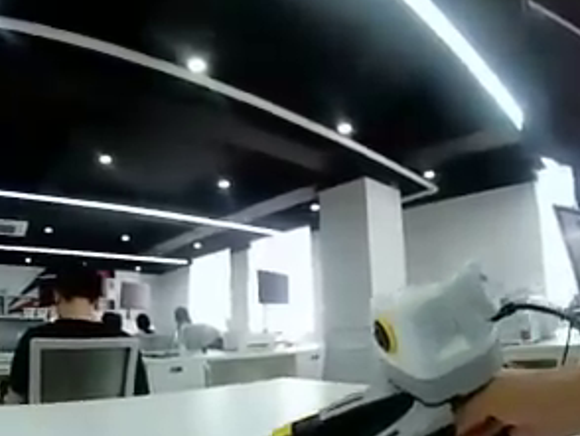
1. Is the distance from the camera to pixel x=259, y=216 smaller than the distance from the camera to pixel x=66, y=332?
No.
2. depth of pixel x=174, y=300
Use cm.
About 611cm.
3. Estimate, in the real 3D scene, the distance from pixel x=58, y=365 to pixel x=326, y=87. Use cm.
About 285cm.
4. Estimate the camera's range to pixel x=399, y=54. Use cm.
About 292cm.
